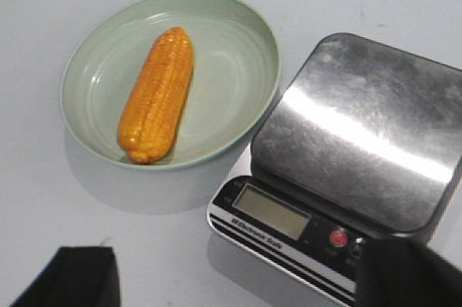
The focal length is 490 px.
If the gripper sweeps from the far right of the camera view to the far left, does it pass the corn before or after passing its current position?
after
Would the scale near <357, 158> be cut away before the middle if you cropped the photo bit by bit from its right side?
yes
